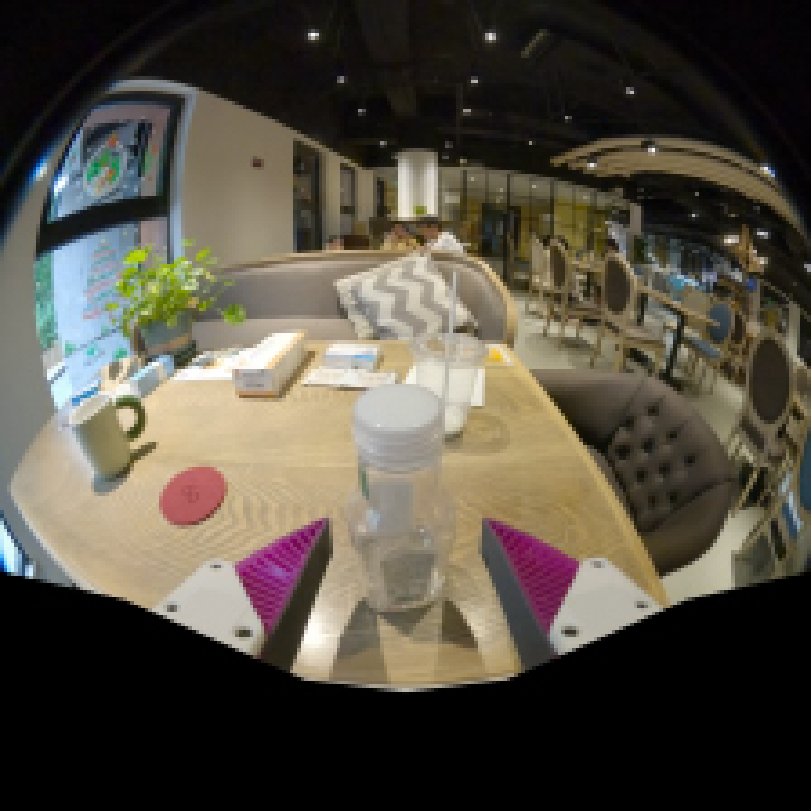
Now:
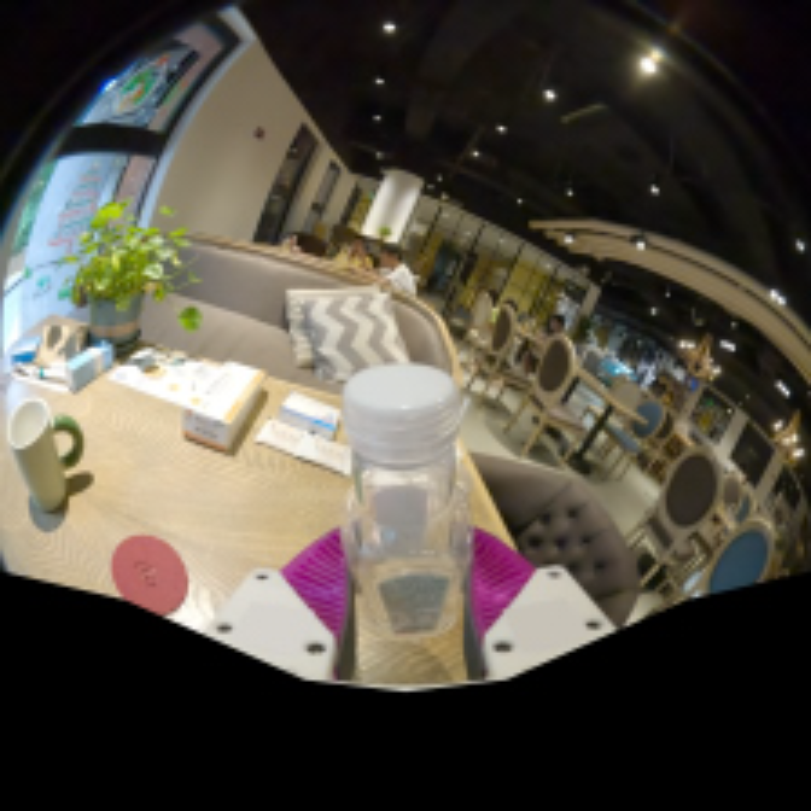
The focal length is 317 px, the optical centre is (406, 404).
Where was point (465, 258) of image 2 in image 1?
[510, 215]
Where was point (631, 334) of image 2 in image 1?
[686, 246]
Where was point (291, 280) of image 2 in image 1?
[335, 272]
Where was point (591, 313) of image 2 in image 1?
[642, 232]
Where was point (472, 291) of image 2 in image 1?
[527, 242]
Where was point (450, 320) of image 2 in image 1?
[513, 275]
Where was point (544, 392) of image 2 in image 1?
[615, 315]
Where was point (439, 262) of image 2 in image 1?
[488, 225]
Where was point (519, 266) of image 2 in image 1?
[558, 204]
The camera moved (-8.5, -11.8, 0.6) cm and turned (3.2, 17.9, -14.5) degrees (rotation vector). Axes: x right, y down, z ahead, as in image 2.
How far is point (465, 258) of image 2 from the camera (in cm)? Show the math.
Match in image 1: (510, 215)
Lens distortion: too large to triangulate
Estimated depth ≈ 563.1 cm
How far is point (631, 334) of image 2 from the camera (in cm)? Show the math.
Match in image 1: (686, 246)
Lens distortion: too large to triangulate
Estimated depth ≈ 541.9 cm
